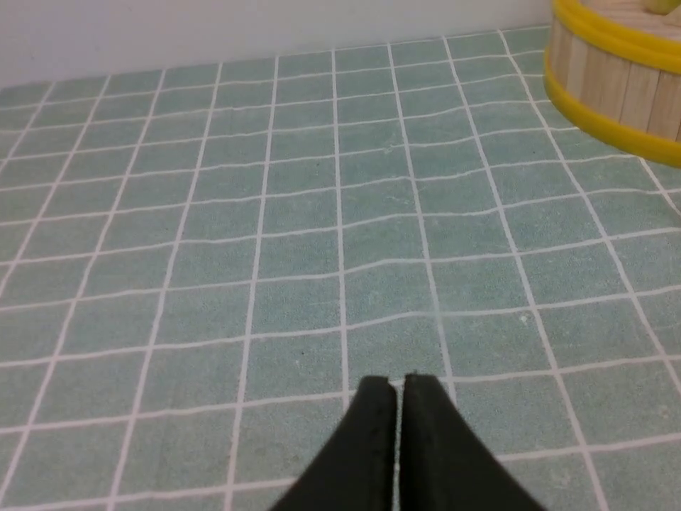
- What distance separates pixel (252, 477) from the camera?
- 26.0 cm.
- What's the depth of pixel (545, 335) in this frame?
- 29.3 cm.
- Kindly provide the distance between pixel (55, 147) and pixel (252, 477).
- 32.5 cm.
- Pixel (62, 353) vs pixel (55, 147), which is nearer the lens?
- Pixel (62, 353).
